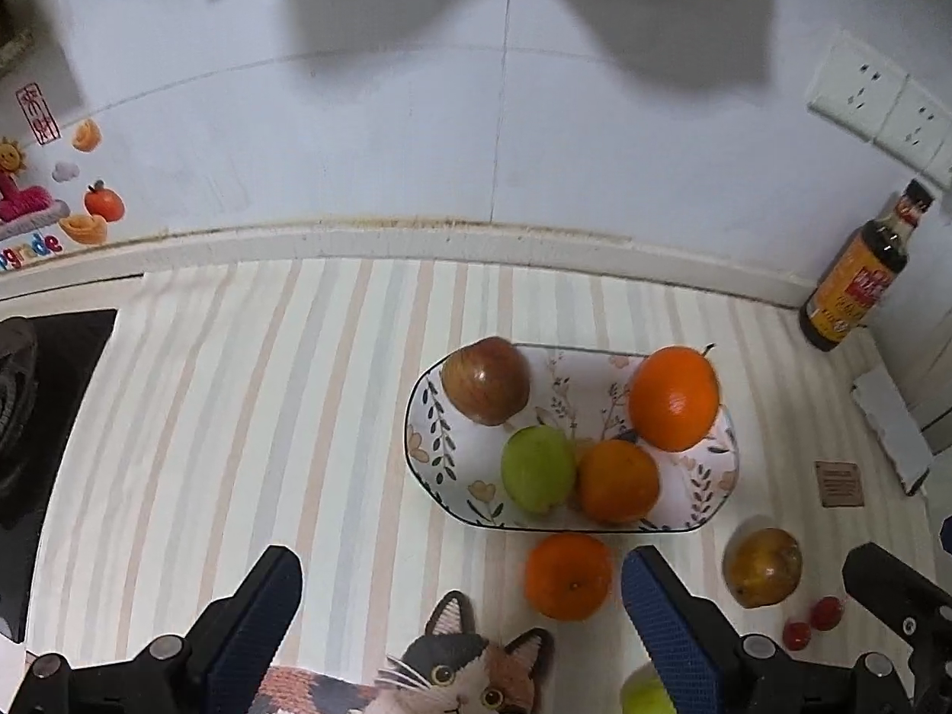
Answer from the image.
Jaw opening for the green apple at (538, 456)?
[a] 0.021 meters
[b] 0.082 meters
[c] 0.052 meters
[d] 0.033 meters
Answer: c
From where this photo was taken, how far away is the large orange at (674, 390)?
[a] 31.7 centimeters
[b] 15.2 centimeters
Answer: a
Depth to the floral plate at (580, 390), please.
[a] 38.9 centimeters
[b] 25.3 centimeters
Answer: a
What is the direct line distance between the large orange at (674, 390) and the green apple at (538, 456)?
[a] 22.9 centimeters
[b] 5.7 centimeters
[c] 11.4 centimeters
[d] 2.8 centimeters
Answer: c
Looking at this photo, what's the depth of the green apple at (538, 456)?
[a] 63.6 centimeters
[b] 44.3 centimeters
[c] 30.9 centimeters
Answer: c
